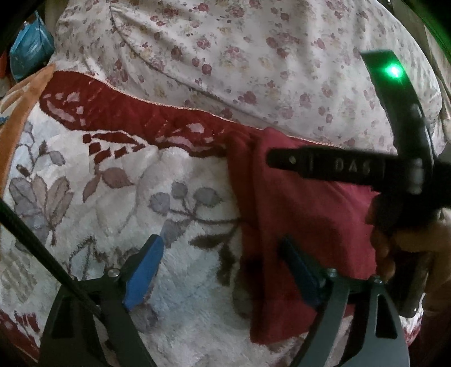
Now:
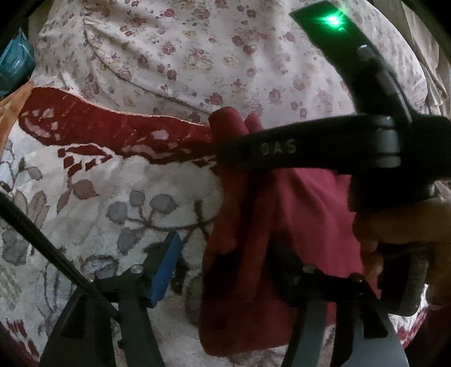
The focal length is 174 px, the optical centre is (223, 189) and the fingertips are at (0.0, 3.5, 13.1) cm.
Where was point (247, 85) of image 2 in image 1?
[280, 86]
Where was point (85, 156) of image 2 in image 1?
[114, 144]
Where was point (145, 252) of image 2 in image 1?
[192, 245]
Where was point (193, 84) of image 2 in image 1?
[228, 81]
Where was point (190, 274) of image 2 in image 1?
[236, 266]
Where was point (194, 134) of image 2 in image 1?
[228, 130]
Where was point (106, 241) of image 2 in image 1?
[149, 232]
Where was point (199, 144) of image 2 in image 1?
[235, 140]
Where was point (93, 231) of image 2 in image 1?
[132, 222]
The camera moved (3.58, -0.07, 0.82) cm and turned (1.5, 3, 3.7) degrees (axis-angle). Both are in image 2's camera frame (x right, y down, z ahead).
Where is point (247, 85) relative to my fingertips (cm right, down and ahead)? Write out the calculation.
Same point in image 1: (280, 86)
Lens distortion: too large to triangulate
Depth ≈ 27.1 cm
Right of the camera ≈ 4.3 cm
Down from the camera ≈ -18.8 cm
From the fingertips = (right, down, depth) − fingertips = (4.3, -18.8, 27.1) − (0.0, 3.5, 13.1) = (4.3, -22.3, 14.0) cm
Would closing now pinch that exact spot? no
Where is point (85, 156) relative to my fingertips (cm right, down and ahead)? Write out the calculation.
Same point in image 1: (114, 144)
Lens distortion: too large to triangulate
Depth ≈ 21.0 cm
Right of the camera ≈ -22.1 cm
Down from the camera ≈ -5.2 cm
From the fingertips = (right, down, depth) − fingertips = (-22.1, -5.2, 21.0) − (0.0, 3.5, 13.1) = (-22.1, -8.7, 7.9) cm
Would closing now pinch that exact spot? no
